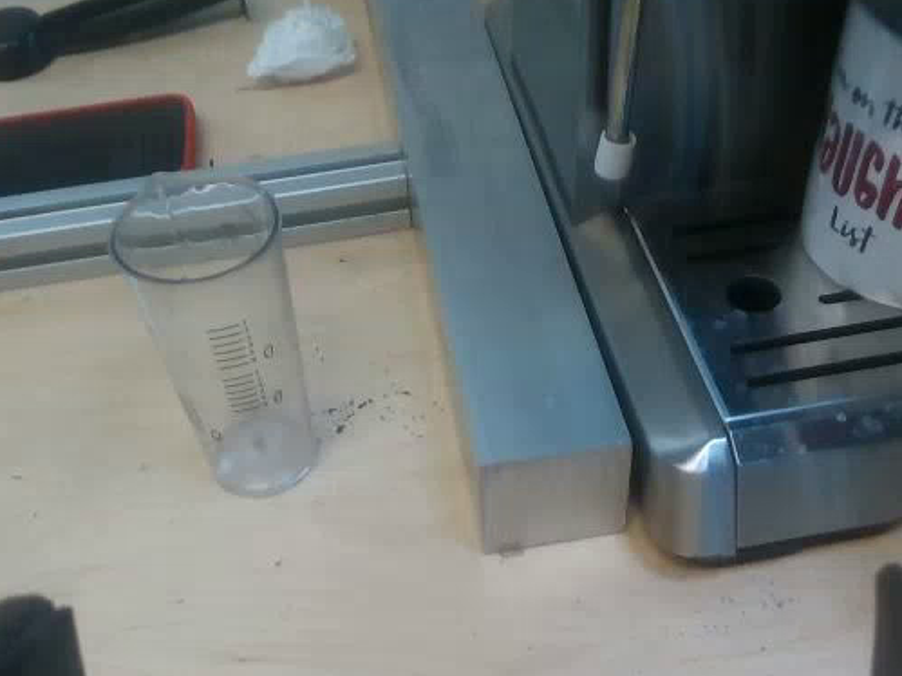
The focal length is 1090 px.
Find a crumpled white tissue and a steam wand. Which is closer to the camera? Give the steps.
Crumpled white tissue: pixel (300, 40), depth ≈ 57.3 cm
Steam wand: pixel (622, 73), depth ≈ 37.0 cm
Depths: 37.0 < 57.3
Closer: steam wand
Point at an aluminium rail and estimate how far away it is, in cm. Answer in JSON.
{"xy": [84, 226], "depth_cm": 47.0}
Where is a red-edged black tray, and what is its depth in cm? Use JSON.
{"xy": [38, 154], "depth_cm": 53.0}
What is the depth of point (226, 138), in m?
0.554
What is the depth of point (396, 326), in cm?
45.5
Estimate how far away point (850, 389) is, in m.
0.348
